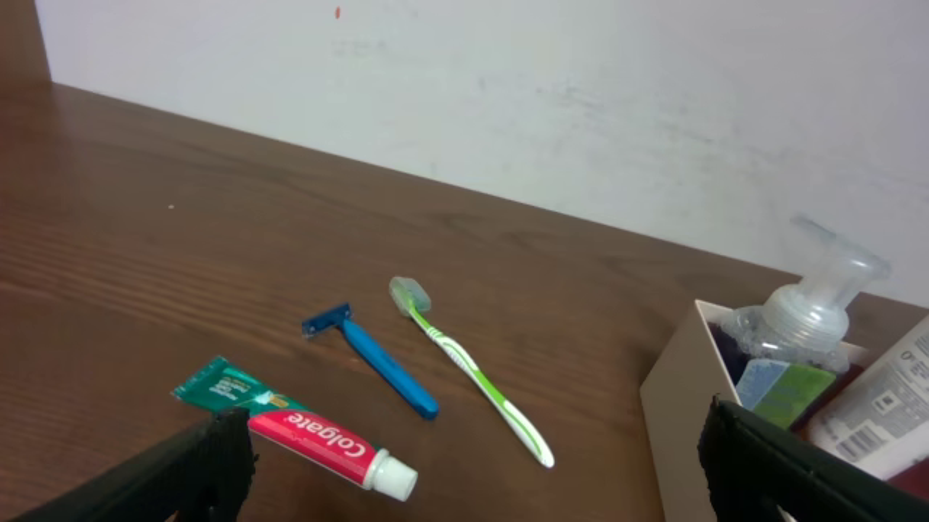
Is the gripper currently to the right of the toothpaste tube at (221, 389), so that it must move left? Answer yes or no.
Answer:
yes
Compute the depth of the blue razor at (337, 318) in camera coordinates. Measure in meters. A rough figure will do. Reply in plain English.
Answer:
0.35 m, roughly.
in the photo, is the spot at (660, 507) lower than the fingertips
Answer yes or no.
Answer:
Yes.
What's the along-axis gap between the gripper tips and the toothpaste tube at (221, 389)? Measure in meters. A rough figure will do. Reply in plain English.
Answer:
Looks like 0.14 m.
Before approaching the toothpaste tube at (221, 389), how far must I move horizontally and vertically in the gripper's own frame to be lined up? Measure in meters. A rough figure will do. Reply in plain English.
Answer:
Move the gripper 0.14 m left and 0.11 m down.
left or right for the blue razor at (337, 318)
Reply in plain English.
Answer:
The blue razor at (337, 318)? left.
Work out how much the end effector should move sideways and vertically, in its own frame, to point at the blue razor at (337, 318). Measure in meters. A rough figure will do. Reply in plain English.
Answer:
The sideways and vertical offset from the gripper's axis to the blue razor at (337, 318) is 0.10 m left and 0.12 m down.
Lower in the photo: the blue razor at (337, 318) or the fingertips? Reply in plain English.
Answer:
In the photo, the fingertips appear lower than the blue razor at (337, 318).
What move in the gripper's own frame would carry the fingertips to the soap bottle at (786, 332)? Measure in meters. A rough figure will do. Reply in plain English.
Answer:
Measured from the fingertips in the tool frame, the soap bottle at (786, 332) lies 0.19 m right, 0.09 m down and 0.16 m forward.
